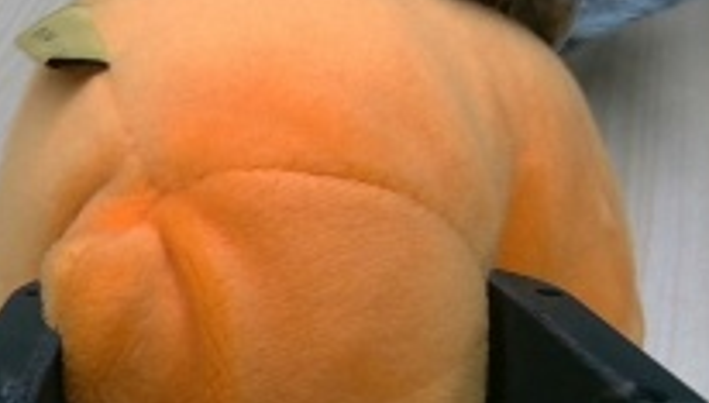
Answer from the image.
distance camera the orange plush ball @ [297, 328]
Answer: Roughly 7.7 centimeters from the viewpoint.
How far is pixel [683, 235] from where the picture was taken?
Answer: 20.9 centimeters or so.
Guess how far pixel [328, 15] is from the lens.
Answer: It's 9.0 centimeters away.
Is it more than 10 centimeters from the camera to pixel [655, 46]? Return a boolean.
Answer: True
